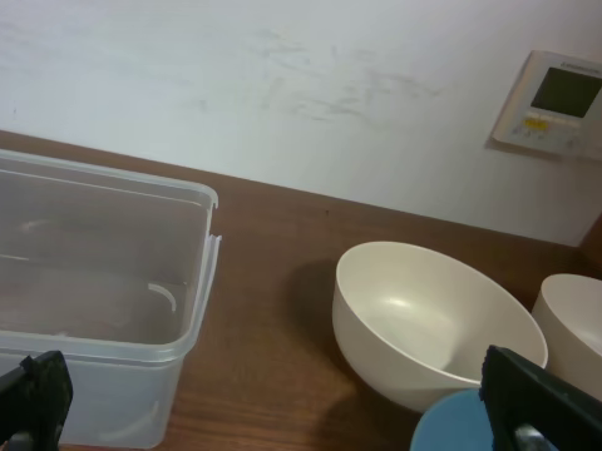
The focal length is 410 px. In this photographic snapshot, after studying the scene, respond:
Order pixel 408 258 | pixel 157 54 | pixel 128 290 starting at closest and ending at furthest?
pixel 128 290 → pixel 408 258 → pixel 157 54

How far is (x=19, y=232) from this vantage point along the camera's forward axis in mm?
327

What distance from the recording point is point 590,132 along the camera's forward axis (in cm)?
63.0

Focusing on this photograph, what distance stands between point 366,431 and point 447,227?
1.412 feet

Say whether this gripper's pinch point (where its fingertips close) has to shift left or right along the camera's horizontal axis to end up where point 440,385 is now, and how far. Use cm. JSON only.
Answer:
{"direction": "right", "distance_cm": 9.9}

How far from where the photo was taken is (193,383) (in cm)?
28.2

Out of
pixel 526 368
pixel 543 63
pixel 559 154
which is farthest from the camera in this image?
pixel 559 154

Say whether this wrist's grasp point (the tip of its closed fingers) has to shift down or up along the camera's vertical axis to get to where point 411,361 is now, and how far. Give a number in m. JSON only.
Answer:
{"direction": "down", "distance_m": 0.055}

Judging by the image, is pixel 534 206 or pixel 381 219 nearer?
pixel 381 219

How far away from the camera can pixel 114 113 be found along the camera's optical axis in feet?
1.85

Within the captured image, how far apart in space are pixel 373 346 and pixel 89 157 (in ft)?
1.57

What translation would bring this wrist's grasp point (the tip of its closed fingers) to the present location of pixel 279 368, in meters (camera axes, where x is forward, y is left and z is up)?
(0.222, 0.009, -0.077)

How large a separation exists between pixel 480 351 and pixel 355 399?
13.2cm

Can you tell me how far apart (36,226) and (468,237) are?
1.876ft

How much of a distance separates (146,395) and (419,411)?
191 millimetres

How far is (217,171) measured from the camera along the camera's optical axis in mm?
615

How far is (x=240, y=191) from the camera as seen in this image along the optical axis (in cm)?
57.7

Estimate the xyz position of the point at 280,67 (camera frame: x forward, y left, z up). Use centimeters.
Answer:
(54.9, 2.9, 21.5)

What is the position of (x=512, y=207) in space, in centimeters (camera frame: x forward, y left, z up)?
(67.9, -33.6, 2.9)

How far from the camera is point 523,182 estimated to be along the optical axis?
0.66 meters

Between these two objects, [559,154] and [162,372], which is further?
[559,154]

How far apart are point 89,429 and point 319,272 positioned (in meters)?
0.28

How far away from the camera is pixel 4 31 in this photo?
1.647ft

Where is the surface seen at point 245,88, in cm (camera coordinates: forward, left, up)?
(55.9, 7.8, 19.0)

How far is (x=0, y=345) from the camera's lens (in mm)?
171

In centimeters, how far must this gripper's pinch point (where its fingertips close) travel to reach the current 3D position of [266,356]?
24.0

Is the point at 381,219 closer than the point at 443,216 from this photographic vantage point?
Yes
